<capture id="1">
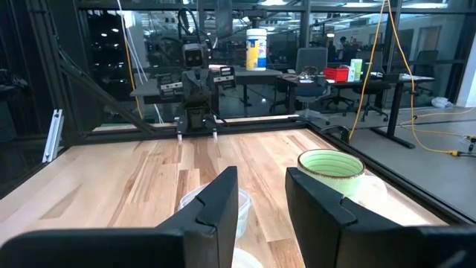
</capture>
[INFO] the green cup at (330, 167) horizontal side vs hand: Right.
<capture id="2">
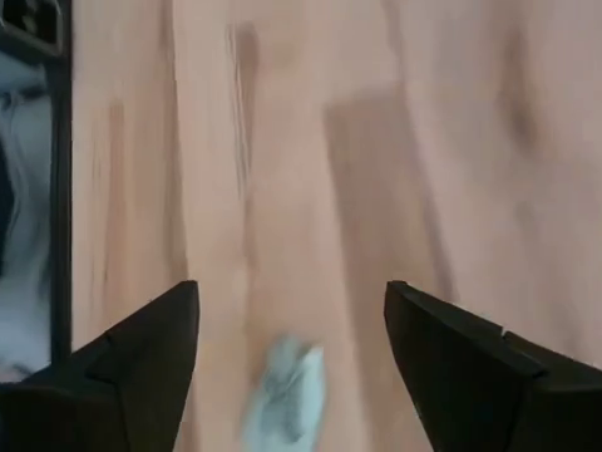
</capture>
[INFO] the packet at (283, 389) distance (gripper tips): 10 centimetres.
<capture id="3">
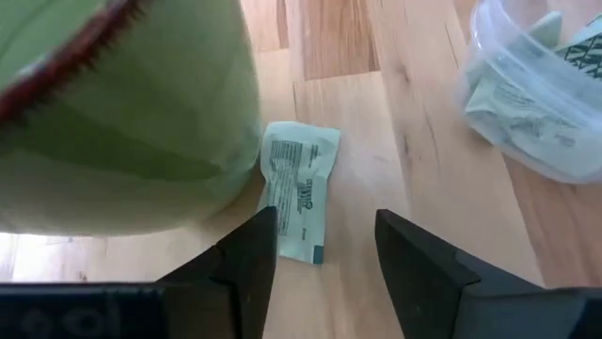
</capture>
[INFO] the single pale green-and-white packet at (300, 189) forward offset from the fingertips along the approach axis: 3 centimetres.
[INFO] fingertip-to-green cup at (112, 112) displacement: 4 centimetres to the left, 5 centimetres up and 5 centimetres back.
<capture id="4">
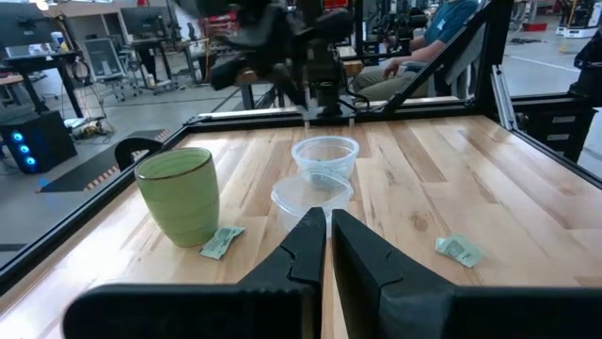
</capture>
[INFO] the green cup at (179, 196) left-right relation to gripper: Left.
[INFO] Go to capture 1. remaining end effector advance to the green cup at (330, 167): 23 centimetres.
